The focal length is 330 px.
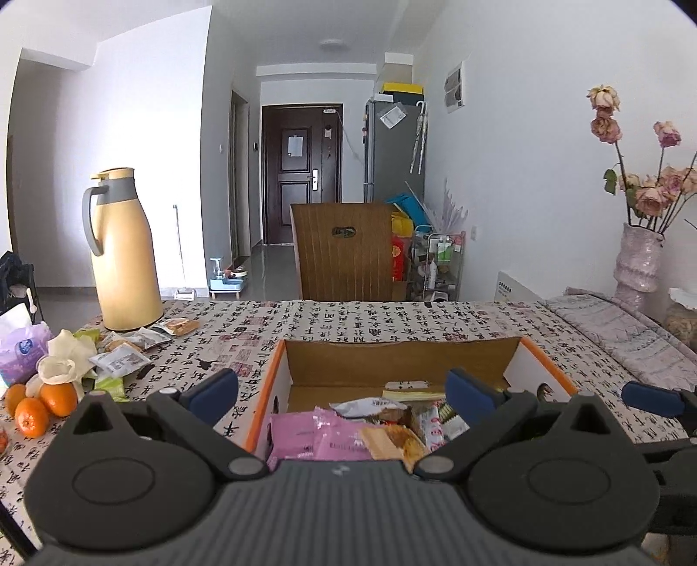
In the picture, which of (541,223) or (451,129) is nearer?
(541,223)

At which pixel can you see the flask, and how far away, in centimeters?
[124, 251], 50.0 centimeters

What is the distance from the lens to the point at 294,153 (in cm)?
439.6

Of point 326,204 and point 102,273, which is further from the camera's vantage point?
point 326,204

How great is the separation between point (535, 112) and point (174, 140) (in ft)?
8.508

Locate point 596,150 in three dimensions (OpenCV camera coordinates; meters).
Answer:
(0.845, -0.470, 0.762)

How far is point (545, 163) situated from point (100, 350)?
152.7 centimetres

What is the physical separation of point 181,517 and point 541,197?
58.04 inches

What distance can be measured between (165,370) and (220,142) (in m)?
3.009

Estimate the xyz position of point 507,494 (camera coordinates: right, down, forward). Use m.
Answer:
(0.030, 0.038, 0.046)

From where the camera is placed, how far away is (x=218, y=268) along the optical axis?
2815 mm

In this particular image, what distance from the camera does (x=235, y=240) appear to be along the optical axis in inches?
141.98

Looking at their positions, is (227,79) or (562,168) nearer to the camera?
(562,168)

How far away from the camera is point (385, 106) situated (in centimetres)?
268.2

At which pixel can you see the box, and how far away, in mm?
[406, 355], 402 mm

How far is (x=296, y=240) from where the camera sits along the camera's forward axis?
45.06 inches

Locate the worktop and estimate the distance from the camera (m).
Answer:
[349, 318], 0.628 m

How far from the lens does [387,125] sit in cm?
274.4

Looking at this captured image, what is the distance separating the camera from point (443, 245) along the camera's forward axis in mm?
1948

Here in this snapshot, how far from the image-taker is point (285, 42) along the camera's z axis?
2923 mm
